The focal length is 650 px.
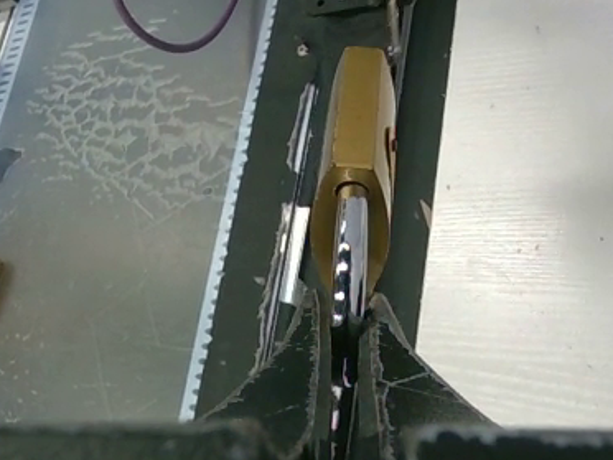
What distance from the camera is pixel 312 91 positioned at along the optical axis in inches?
19.15

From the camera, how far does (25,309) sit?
23.29 inches

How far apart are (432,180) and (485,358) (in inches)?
4.76

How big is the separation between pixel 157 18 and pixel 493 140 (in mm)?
368

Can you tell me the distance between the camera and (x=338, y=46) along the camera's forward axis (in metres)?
0.485

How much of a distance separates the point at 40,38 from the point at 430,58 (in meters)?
0.473

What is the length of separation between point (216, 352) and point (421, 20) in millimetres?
279

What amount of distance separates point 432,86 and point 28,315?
403 millimetres

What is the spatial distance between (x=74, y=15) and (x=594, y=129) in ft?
1.822

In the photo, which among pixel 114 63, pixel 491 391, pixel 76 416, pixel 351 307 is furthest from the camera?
pixel 114 63

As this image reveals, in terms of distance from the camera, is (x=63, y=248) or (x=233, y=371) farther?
(x=63, y=248)

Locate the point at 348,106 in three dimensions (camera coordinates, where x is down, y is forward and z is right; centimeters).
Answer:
(-2.6, 13.5, 0.9)

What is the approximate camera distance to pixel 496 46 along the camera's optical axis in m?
0.419

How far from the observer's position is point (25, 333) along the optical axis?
581mm

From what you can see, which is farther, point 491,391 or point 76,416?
point 76,416

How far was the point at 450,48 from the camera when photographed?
0.439m

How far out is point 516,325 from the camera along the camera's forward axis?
35.9cm

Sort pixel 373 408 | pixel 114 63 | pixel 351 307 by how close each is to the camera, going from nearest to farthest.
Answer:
1. pixel 373 408
2. pixel 351 307
3. pixel 114 63

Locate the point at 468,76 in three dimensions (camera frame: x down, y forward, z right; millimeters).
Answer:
(-103, 424, 109)

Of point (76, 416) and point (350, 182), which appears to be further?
point (76, 416)

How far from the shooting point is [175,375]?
47.7 centimetres

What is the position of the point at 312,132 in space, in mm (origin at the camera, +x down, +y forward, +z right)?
(-71, 475, 5)

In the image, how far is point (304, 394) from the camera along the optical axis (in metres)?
0.087
